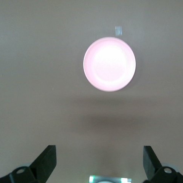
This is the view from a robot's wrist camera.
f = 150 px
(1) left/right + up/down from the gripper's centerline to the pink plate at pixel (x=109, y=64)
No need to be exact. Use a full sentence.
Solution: To face the pink plate at pixel (x=109, y=64) head-on, the hand should translate 1 cm right and 14 cm up.
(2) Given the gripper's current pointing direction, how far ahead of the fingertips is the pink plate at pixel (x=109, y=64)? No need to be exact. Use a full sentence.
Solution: Measured along the approach axis, the fingertips are short of the pink plate at pixel (x=109, y=64) by 43 cm.
